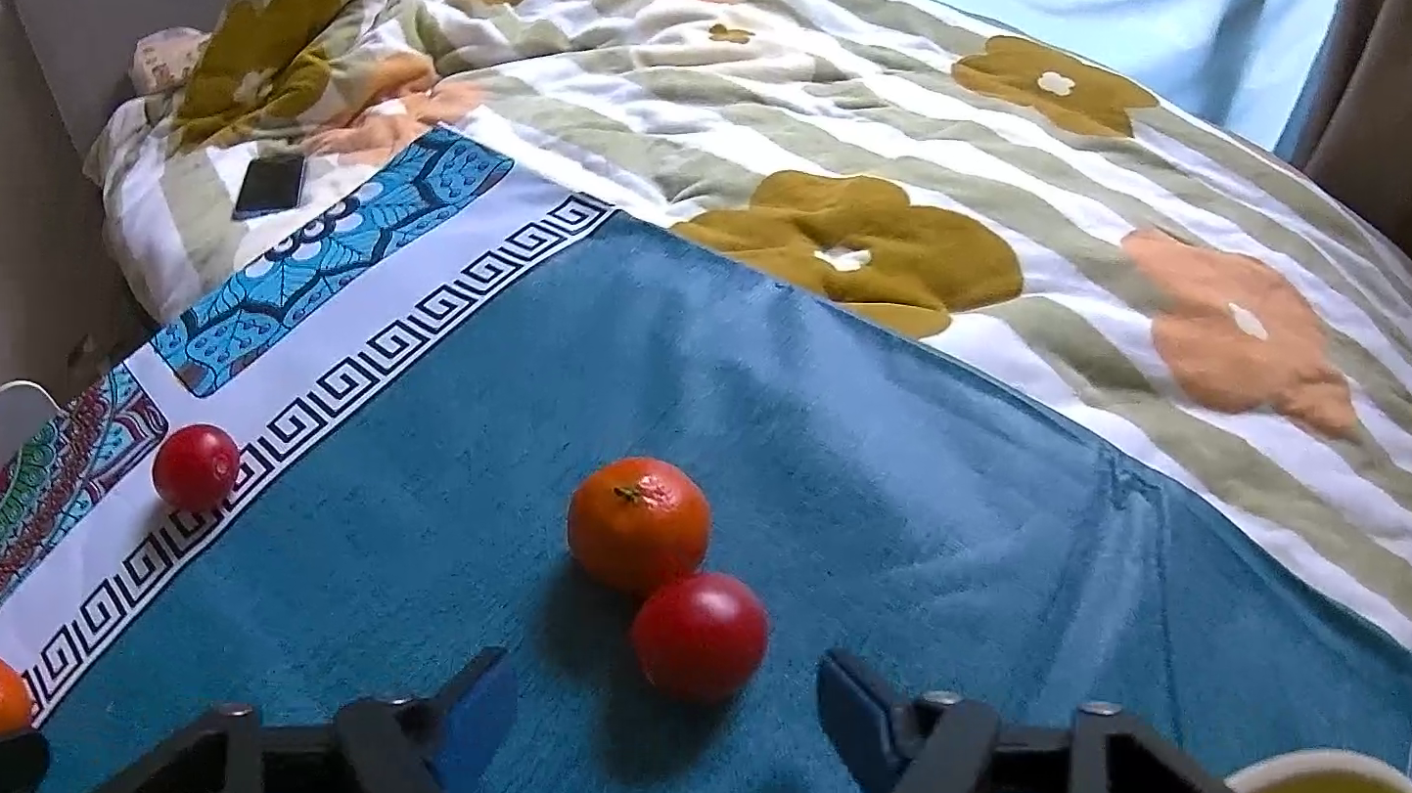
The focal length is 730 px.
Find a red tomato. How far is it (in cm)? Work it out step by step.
Position in the image: (698, 637)
Edge pixels: (640, 664), (765, 614)
Span in the image = √((765 − 640)² + (664 − 614)²) = 135 px
Actual span ≈ 3.1 cm
Depth = focal length × actual span / span in the image = 730 × 3.1 / 135 = 16.8 cm
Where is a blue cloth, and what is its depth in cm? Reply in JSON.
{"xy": [909, 517], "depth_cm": 20.4}
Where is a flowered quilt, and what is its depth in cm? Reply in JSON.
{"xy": [980, 191], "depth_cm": 61.0}
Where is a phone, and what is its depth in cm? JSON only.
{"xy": [273, 182], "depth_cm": 70.7}
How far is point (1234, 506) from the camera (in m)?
0.420
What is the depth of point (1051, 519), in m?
0.201
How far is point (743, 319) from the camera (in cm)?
25.6
